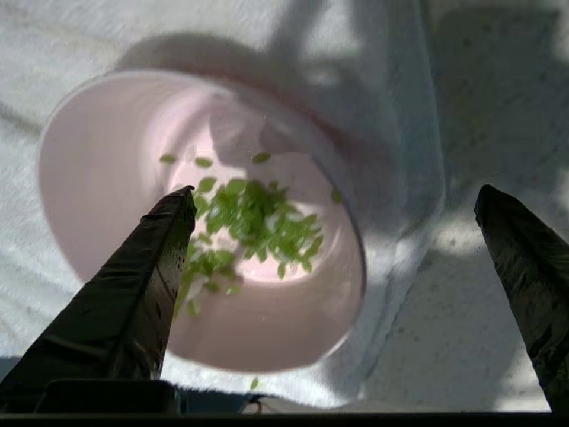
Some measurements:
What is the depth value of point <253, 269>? 7.1 inches.
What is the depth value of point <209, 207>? 6.7 inches.
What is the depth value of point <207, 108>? 5.9 inches.
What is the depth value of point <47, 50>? 6.1 inches.
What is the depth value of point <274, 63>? 5.3 inches.
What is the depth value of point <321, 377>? 8.3 inches.
